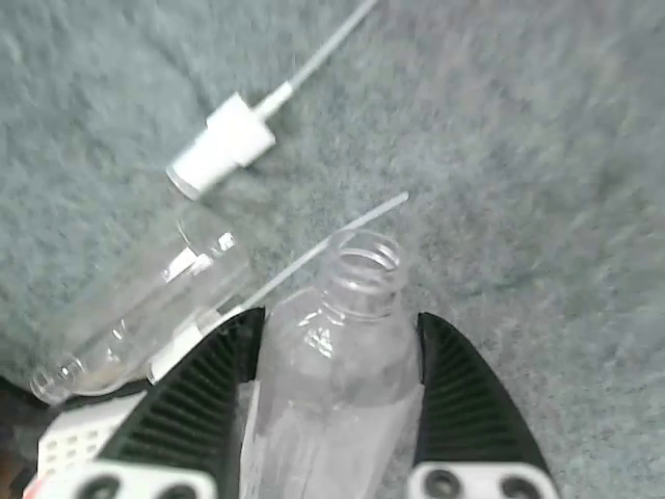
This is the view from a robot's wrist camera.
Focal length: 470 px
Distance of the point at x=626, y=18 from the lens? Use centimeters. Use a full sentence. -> The distance from the camera to the point at x=626, y=18 is 19.5 centimeters.
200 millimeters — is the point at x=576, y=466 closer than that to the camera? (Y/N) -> N
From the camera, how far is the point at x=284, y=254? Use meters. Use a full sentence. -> Relative to the camera, the point at x=284, y=254 sits at a depth of 0.215 meters.
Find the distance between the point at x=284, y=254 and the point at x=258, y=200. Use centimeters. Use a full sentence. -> The point at x=258, y=200 lies at a distance from the point at x=284, y=254 of about 2.7 centimeters.
